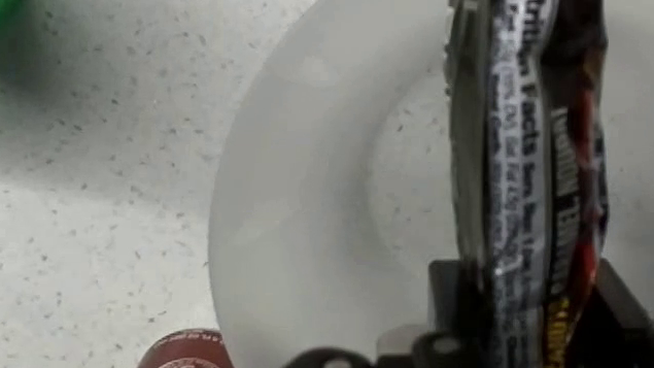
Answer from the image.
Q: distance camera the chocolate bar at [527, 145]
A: About 12.7 cm.
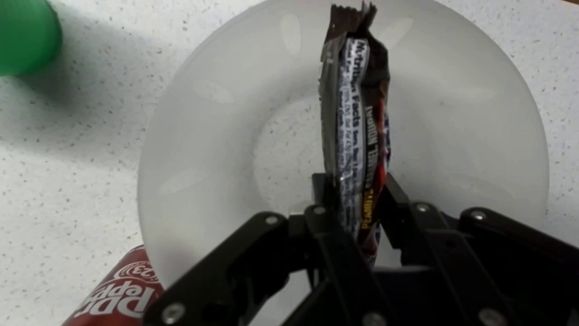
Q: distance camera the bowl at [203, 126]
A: About 17.7 cm.
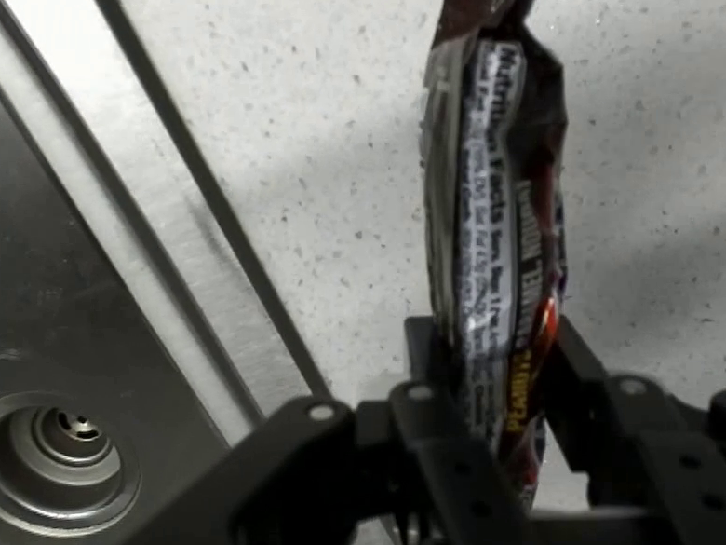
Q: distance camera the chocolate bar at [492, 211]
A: About 12.9 cm.
